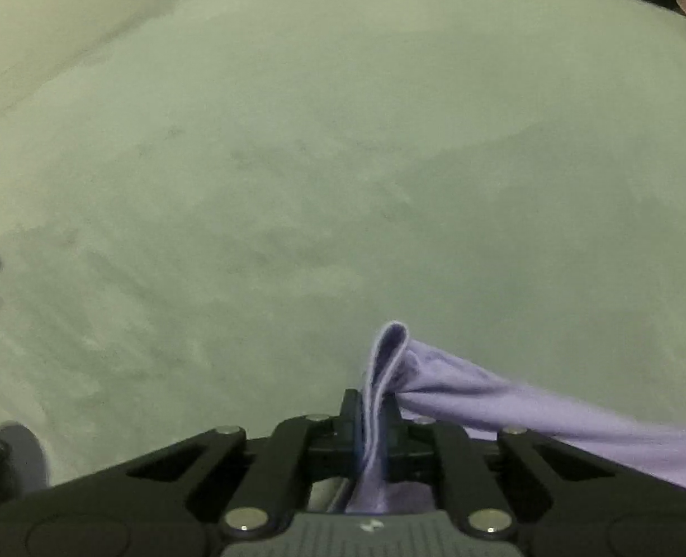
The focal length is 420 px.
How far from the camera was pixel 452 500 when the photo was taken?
64 millimetres

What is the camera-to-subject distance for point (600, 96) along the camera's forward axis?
1.170ft

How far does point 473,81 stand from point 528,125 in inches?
3.75

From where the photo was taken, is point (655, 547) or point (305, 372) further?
point (305, 372)

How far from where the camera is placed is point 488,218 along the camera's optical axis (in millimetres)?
255

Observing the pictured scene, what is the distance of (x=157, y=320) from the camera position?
234 millimetres

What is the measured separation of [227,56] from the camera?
500 mm

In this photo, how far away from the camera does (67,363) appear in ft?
0.726

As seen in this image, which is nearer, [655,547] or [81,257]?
[655,547]

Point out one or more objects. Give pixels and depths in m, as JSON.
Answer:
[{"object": "wide bed", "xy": [364, 151], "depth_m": 0.314}]

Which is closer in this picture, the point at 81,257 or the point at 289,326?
the point at 289,326

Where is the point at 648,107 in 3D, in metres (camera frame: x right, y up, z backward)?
(0.338, 0.199, -0.345)

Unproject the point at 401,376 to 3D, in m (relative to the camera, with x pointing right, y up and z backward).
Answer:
(0.024, -0.040, -0.166)

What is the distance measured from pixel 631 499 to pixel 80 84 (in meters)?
0.842

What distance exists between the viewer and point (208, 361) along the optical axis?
8.37 inches

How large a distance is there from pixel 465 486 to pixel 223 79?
0.500 m

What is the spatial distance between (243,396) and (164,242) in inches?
5.47

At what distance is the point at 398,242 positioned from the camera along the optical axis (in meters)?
0.250
